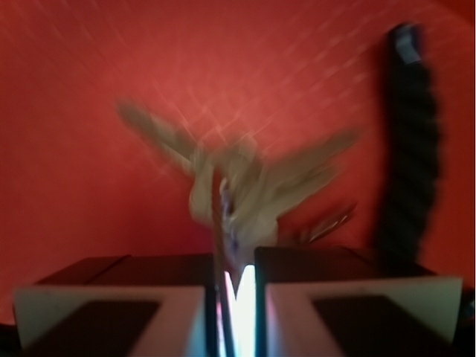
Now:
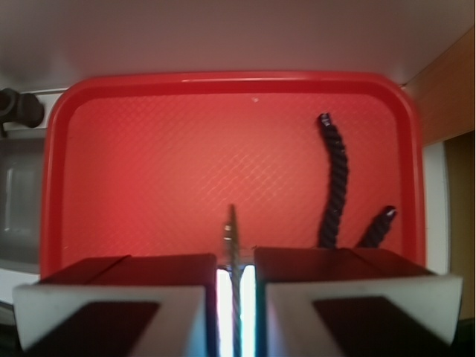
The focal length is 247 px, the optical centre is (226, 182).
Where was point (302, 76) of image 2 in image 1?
out of view
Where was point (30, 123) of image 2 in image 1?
out of view
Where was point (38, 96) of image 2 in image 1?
out of view
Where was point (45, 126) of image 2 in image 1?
out of view
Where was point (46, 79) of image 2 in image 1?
out of view
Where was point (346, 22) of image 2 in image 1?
out of view
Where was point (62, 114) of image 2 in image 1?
out of view
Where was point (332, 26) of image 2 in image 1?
out of view
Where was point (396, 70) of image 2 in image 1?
out of view
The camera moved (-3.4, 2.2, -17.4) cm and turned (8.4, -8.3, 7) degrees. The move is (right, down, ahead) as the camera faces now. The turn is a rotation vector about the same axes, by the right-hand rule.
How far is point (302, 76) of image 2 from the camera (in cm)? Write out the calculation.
In image 1: out of view, so can't triangulate
Depth ≈ 25.6 cm
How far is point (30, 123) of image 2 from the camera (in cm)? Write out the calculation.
In image 1: out of view, so can't triangulate
Depth ≈ 31.4 cm
